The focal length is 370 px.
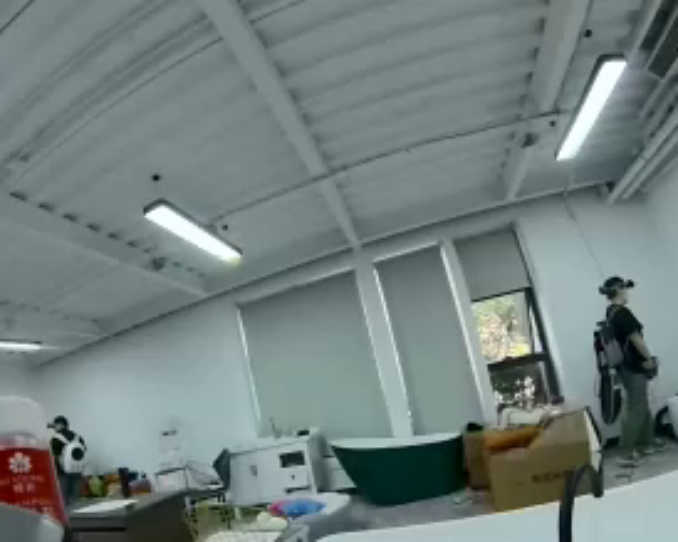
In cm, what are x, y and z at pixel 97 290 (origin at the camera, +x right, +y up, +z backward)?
(-268.3, -9.0, -375.6)

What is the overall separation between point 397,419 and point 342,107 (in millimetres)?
2880

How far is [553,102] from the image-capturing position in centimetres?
247.9

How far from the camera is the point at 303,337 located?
4.16 m

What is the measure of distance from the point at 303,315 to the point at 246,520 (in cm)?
235.3

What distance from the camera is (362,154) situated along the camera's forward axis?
2992mm

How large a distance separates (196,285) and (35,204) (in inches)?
80.99

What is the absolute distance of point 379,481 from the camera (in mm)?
2883

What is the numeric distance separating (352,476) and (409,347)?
1.49 metres

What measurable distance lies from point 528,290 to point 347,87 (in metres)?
2.81

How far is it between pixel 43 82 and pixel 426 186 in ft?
10.03

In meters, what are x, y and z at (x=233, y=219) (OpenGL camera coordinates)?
(-0.853, 0.451, -3.107)

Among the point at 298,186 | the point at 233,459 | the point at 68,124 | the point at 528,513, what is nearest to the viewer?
the point at 528,513

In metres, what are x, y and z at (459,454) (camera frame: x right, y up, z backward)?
(1.103, -1.540, -2.976)

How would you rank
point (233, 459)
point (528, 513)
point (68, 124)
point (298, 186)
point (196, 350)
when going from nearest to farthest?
point (528, 513), point (68, 124), point (298, 186), point (233, 459), point (196, 350)

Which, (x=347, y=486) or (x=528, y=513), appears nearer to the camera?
(x=528, y=513)

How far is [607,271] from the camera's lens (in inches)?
141.46

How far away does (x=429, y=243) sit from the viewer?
13.634ft

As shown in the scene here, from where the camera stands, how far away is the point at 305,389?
398.3cm

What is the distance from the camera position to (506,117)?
2.88m

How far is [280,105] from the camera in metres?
2.11
